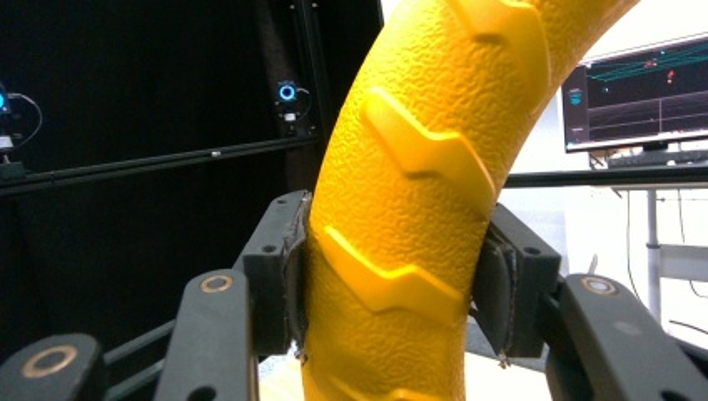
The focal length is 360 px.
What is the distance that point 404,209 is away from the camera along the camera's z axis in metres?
0.072

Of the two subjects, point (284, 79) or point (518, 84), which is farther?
point (284, 79)

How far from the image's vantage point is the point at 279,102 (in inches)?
57.28

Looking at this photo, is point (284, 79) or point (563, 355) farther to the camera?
point (284, 79)

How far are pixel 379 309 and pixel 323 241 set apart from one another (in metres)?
0.019

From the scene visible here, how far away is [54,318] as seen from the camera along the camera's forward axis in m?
1.004

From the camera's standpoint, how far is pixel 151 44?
1.134 metres

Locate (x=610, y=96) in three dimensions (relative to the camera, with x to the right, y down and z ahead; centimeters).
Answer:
(95.5, -38.7, 133.8)

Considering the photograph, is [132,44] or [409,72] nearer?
[409,72]

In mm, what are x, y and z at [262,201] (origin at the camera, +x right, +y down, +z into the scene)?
(-365, 5, 1468)

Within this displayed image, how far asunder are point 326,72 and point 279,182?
50.8 centimetres

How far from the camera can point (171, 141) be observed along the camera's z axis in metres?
1.197

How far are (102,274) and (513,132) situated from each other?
1.301m

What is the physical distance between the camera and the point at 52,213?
988 millimetres

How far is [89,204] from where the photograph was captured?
104.6 centimetres

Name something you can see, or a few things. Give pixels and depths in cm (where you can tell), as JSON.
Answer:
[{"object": "yellow ring", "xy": [418, 201]}, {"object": "monitor", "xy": [638, 92], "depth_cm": 128.4}]

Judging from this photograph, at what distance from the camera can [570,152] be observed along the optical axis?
146.4cm

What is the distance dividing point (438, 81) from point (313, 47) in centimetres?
155.3
